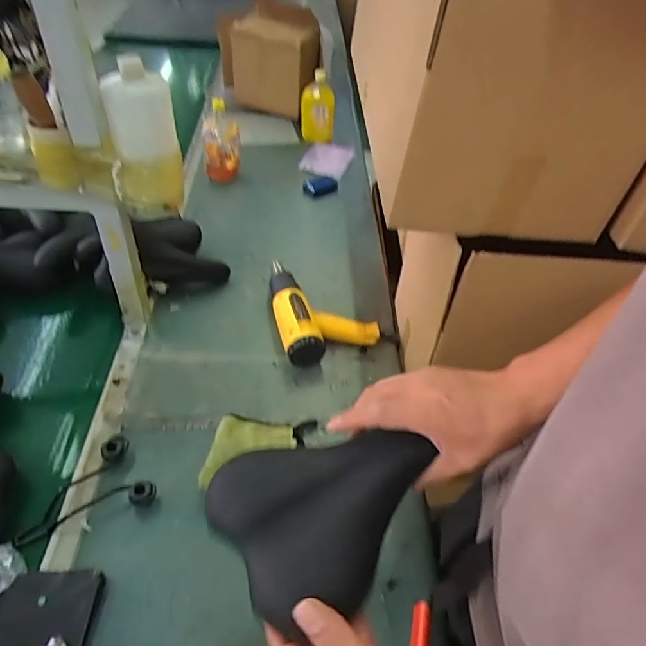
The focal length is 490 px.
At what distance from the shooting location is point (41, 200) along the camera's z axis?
765 mm

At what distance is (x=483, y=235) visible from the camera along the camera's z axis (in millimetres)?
672

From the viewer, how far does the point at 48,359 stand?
105.2 cm

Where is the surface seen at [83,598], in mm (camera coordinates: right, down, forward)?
(-308, 354, 625)

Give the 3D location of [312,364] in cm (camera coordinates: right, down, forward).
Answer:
(-2.0, 7.8, 92.1)

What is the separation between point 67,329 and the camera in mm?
1051

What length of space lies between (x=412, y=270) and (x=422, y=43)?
0.54 meters

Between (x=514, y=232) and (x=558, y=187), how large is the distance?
78 millimetres

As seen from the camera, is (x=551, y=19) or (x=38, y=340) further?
(x=38, y=340)

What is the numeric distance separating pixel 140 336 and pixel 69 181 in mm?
320

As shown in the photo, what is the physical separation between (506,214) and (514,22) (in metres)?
0.25

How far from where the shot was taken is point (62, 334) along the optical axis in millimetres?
1051

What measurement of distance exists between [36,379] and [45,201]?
45.5 cm

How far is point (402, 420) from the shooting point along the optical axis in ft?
1.36

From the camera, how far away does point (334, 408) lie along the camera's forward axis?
33.64 inches

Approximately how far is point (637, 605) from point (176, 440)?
2.207 feet

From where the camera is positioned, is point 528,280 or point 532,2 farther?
point 528,280

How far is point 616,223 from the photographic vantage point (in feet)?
2.15

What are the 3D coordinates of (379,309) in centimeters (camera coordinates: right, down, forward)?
(12.4, -3.0, 106.4)

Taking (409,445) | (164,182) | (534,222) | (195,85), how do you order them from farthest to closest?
(195,85) > (164,182) > (534,222) > (409,445)

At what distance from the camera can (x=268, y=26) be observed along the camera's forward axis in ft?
5.22

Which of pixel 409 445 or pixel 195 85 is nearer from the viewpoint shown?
pixel 409 445

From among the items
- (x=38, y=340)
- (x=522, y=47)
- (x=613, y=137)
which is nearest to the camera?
(x=522, y=47)
